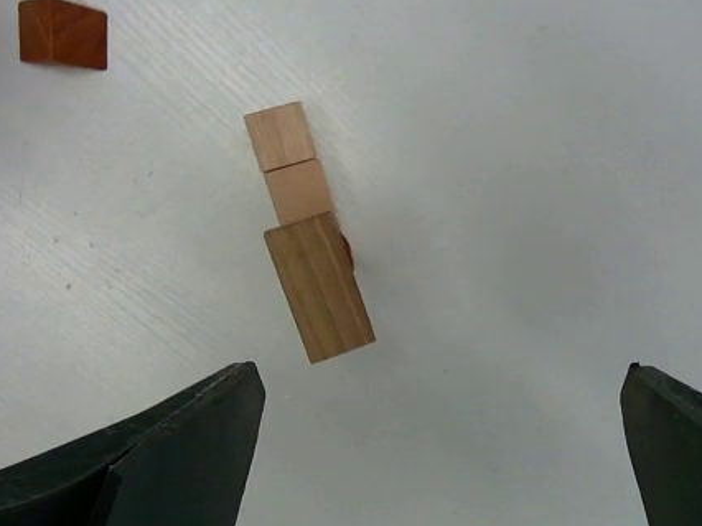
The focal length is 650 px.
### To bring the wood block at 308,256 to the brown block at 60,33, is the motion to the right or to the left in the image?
Left

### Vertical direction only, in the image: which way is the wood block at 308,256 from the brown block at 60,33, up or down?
Down

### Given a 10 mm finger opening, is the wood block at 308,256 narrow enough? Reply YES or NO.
NO

